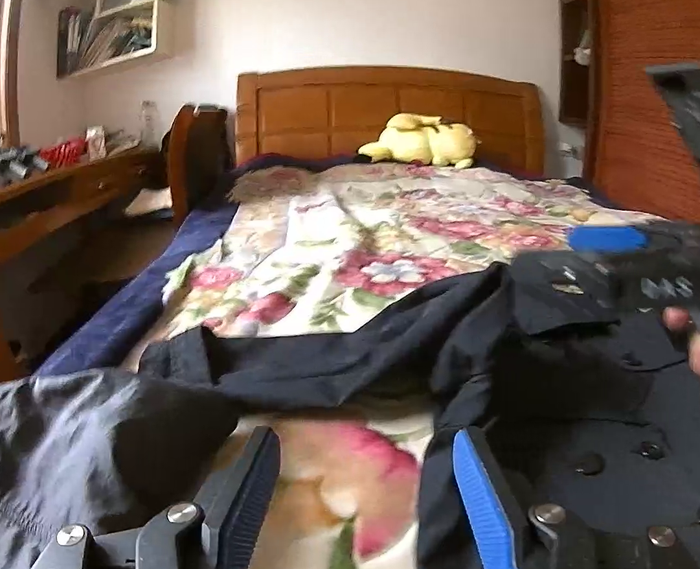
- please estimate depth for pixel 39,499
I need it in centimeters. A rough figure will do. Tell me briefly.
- Maybe 17 cm.
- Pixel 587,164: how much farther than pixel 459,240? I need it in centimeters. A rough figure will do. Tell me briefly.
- Around 69 cm, I think.
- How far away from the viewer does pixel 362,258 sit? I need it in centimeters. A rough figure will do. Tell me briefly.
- Somewhere near 71 cm.
